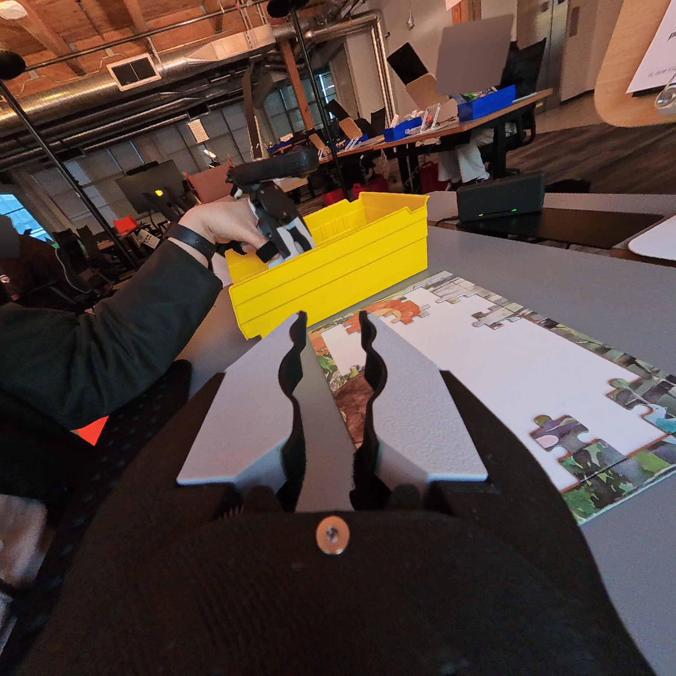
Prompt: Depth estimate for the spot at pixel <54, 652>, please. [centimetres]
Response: 4.1

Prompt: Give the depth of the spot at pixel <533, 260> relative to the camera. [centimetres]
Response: 35.8

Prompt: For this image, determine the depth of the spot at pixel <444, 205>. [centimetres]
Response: 64.9

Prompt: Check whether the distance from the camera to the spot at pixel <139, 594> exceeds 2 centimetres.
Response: Yes.

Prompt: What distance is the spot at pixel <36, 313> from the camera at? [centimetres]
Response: 30.4

